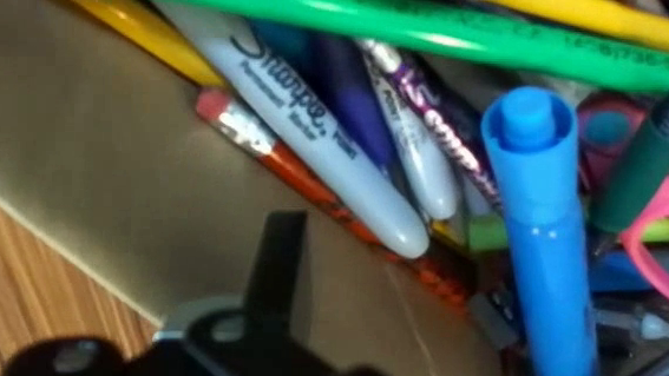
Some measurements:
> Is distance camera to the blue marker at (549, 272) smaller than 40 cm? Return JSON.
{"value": true}
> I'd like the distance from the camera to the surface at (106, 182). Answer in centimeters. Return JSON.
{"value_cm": 14.9}
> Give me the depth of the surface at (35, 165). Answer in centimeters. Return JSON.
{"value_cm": 13.8}
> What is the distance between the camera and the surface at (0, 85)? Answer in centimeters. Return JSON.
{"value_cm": 13.8}
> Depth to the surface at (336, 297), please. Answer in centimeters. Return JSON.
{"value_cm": 19.3}
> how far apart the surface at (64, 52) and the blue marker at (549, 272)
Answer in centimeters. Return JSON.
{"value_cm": 11.1}
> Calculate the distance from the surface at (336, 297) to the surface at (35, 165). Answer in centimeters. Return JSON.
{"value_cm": 7.8}
